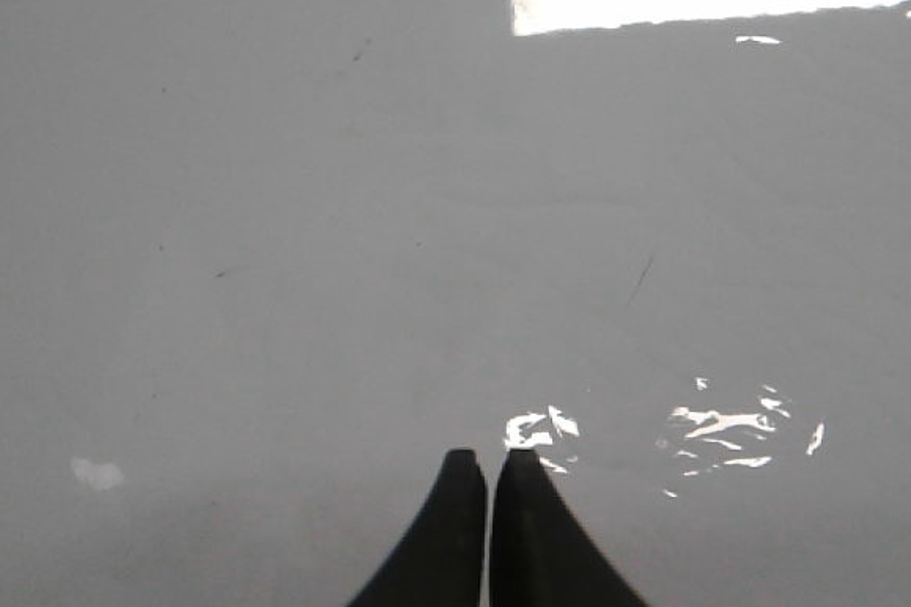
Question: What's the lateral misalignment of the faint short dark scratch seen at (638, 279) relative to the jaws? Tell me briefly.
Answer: Something like 1.7 inches right.

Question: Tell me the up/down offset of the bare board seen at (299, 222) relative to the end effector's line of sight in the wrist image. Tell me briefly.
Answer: Around 0.4 inches up, I think.

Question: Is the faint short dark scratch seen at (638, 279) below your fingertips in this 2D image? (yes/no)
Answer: No.

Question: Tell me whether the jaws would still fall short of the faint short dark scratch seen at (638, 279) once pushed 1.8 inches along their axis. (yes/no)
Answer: Yes

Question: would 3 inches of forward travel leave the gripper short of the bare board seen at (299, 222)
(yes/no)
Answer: Yes

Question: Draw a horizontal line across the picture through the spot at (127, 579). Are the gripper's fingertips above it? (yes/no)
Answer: Yes.

